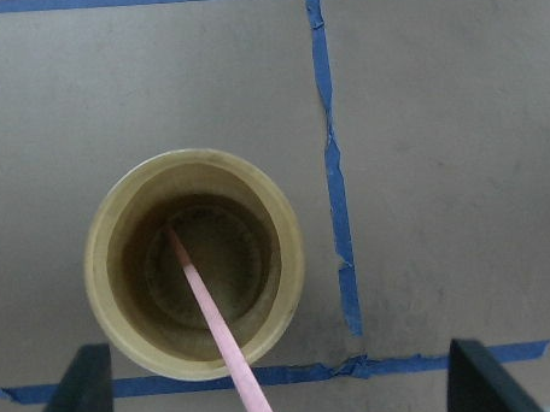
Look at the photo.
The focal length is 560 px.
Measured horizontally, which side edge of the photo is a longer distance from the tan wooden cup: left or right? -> right
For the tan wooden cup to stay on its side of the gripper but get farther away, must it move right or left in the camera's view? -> left
